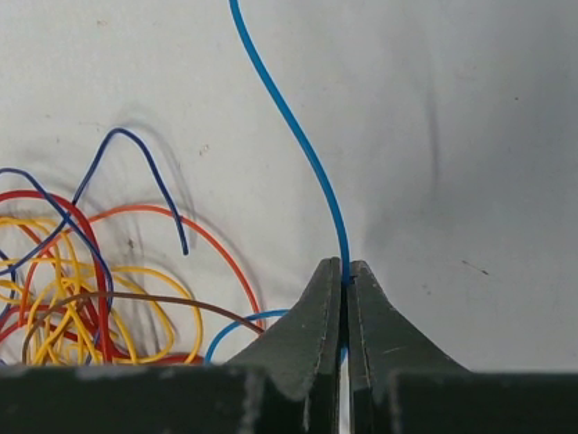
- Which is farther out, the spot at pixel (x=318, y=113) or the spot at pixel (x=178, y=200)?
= spot at pixel (x=178, y=200)
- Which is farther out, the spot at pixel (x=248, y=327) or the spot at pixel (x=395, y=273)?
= spot at pixel (x=248, y=327)
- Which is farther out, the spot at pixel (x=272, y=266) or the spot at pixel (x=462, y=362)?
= spot at pixel (x=272, y=266)
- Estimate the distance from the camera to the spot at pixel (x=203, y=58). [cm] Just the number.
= 18.6
